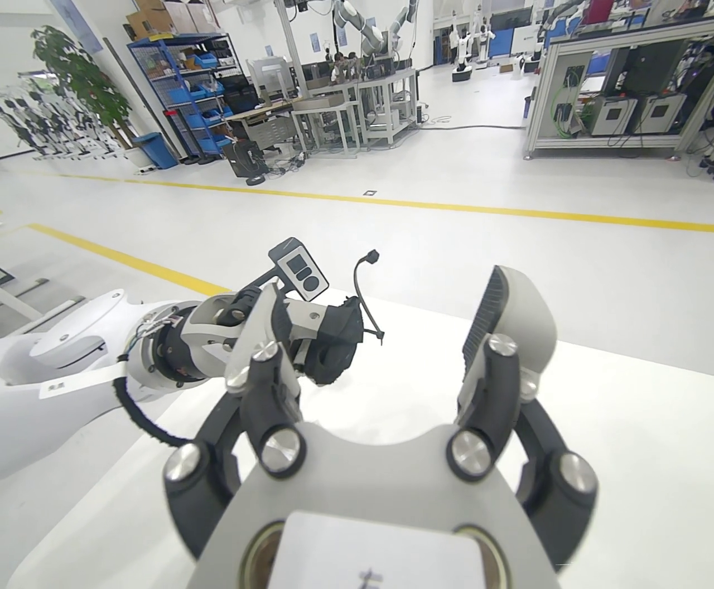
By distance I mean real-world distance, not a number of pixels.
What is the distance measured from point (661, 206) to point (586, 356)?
216.6cm

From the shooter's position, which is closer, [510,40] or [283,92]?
[283,92]

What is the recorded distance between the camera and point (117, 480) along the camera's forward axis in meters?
0.38

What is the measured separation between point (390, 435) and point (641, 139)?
3193mm

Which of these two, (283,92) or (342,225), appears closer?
(342,225)

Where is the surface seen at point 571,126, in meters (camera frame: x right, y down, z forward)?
(1.866, -1.442, 2.401)

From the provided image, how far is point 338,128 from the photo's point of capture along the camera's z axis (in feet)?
12.32

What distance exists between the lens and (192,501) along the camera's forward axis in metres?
0.06

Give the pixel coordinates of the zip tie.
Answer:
(355, 278)

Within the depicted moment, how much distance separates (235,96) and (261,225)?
2909mm

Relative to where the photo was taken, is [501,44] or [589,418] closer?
[589,418]

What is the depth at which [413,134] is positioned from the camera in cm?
386.2

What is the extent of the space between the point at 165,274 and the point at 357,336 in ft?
8.21

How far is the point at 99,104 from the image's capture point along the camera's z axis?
3882 millimetres

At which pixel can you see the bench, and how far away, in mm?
(559, 390), 387 mm

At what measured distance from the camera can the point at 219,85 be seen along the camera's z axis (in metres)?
3.95

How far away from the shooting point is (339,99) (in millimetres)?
3372

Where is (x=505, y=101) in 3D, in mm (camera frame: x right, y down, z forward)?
(2148, -2933, 4189)

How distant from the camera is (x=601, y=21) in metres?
2.06
